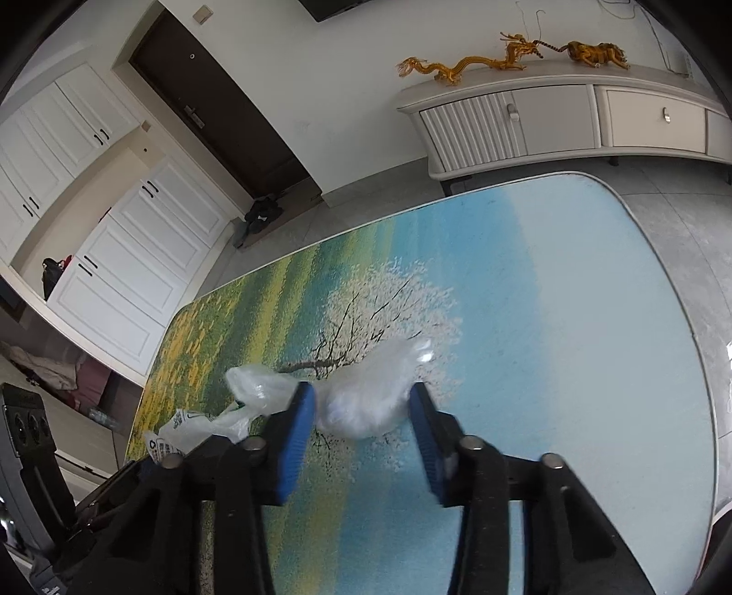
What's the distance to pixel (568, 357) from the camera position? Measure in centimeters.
10.0
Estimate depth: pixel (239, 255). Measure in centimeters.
173.1
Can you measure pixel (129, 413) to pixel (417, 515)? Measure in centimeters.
264.0
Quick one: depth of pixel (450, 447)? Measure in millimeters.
75
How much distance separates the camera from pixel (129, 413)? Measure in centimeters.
168.1
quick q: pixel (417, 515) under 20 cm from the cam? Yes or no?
yes
